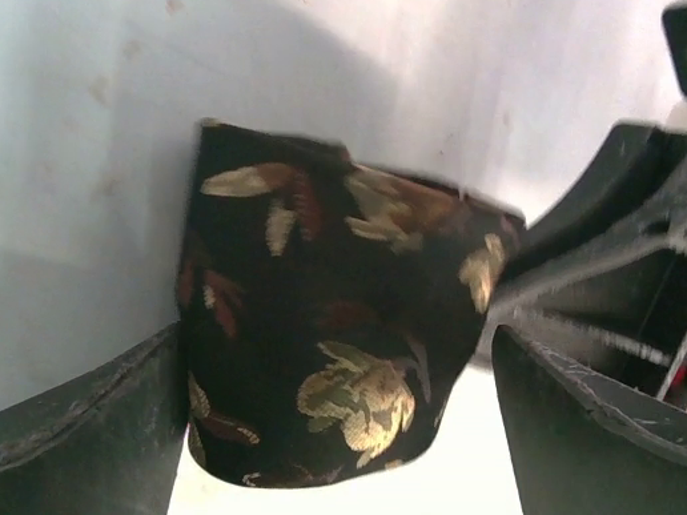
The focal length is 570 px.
* **the roll located at [328, 322] left/right from fingers:** left by 0.1 inches
